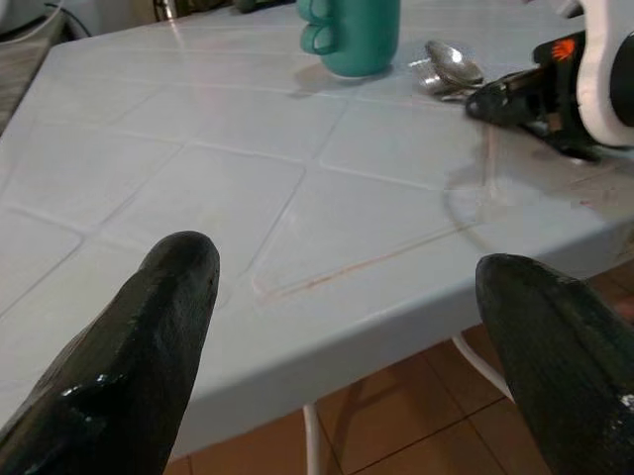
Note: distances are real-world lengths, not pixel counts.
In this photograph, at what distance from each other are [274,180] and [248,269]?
0.079 metres

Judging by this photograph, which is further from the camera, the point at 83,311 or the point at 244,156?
the point at 244,156

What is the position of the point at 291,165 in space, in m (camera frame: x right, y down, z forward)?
(-0.016, -0.046, 0.266)

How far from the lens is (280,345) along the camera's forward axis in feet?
0.523

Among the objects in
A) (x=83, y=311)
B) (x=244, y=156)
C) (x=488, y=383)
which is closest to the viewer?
(x=83, y=311)

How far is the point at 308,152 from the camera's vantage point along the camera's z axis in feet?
0.907

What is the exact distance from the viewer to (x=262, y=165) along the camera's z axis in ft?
0.889

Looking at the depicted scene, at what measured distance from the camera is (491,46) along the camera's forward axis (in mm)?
397

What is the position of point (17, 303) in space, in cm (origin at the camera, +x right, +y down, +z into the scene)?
(-14.7, 3.4, 19.7)

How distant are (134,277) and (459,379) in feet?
3.042

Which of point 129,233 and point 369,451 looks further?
point 369,451

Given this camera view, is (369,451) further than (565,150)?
Yes

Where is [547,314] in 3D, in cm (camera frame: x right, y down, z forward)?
(4.2, 1.4, 7.1)

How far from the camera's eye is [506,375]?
8.6 centimetres

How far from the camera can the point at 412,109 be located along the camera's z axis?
0.308 metres

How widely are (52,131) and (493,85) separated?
378 mm

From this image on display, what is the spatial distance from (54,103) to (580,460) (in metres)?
0.525

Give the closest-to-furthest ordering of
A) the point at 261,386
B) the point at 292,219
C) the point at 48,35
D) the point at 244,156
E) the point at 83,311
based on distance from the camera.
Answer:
the point at 261,386
the point at 83,311
the point at 292,219
the point at 244,156
the point at 48,35

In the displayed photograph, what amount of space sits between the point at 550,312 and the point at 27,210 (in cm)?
30.6

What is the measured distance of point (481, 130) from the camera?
27.2cm

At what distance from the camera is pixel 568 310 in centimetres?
6.8

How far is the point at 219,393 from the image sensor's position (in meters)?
0.151

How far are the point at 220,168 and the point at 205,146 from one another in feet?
0.134
